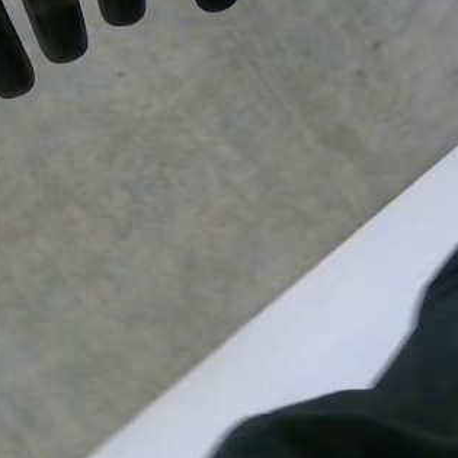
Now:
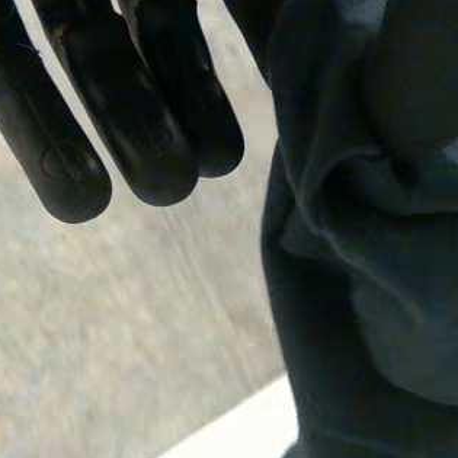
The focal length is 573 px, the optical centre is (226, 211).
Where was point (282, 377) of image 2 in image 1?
[391, 201]
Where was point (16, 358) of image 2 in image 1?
[100, 216]
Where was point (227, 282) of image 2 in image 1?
[314, 103]
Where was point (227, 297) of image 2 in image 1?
[316, 119]
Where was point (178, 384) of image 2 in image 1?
[277, 223]
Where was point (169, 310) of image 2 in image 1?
[254, 142]
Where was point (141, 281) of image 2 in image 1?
[217, 114]
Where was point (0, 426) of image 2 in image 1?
[98, 289]
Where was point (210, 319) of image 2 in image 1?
[300, 146]
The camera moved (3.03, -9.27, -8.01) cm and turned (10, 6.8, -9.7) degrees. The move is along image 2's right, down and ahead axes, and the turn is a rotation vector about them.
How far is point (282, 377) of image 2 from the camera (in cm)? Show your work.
Same point in image 1: (391, 201)
Lens distortion: small
With the camera's turn undone = (391, 201) rotated by (-10, -6.8, 9.7) degrees = (313, 322)
Shift in y = 322 − 377 = -55 px
Pixels from centre = 322 − 211 = 111 px
Depth = (focal length × move down − pixels from centre × move ahead) / shift = (573 × (-9.27) − 111 × (-8.01)) / (-55) = (-5311.71 − (-889.11)) / (-55) = -4422.6 / (-55) = 80.4 cm
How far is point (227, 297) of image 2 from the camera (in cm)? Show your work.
Same point in image 1: (316, 119)
Lens distortion: small
With the camera's turn undone = (316, 119) rotated by (-10, -6.8, 9.7) degrees = (252, 230)
Shift in y = 230 − 297 = -67 px
Pixels from centre = 230 − 211 = 19 px
Depth = (focal length × move down − pixels from centre × move ahead) / shift = (573 × (-9.27) − 19 × (-8.01)) / (-67) = (-5311.71 − (-152.19)) / (-67) = -5159.52 / (-67) = 77.0 cm
